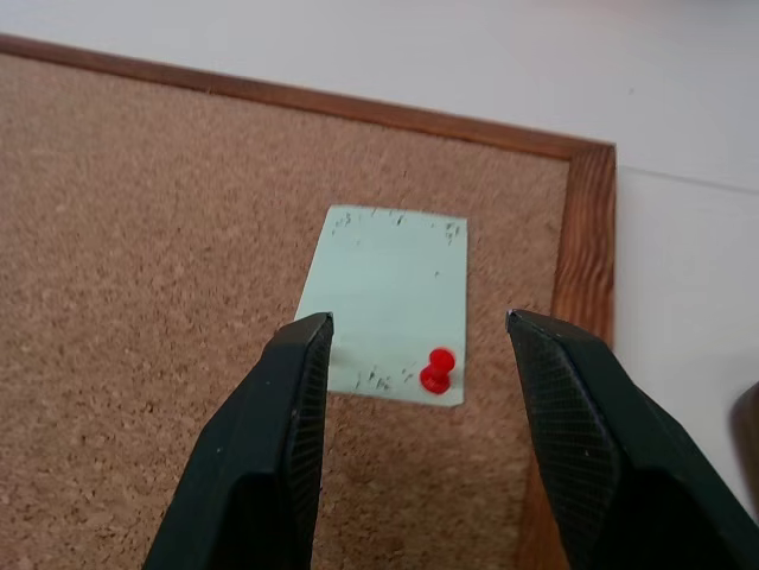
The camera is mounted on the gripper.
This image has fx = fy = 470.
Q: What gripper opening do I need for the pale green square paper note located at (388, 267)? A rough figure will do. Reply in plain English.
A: The pale green square paper note located at (388, 267) is approximately 5 centimetres in width.
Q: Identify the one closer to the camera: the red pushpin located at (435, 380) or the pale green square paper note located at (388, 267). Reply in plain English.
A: Of the red pushpin located at (435, 380) and the pale green square paper note located at (388, 267), the one in front from the camera's view is the red pushpin.
